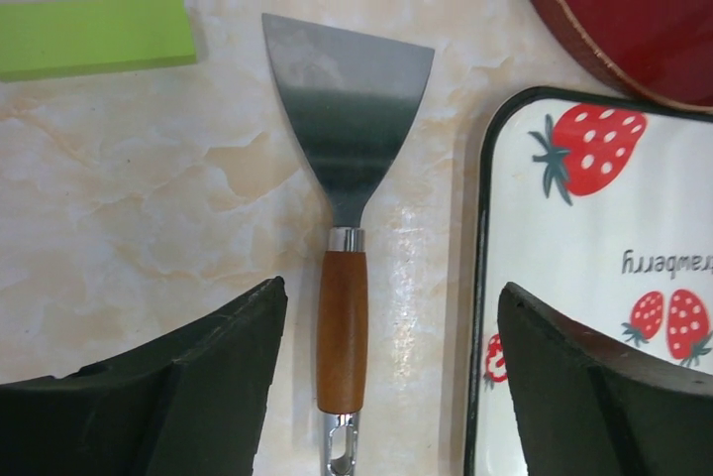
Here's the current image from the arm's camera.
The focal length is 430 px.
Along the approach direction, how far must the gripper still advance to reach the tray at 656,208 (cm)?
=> Approx. 12.7 cm.
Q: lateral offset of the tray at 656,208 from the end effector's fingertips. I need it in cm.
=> It comes to 18.8 cm to the right.
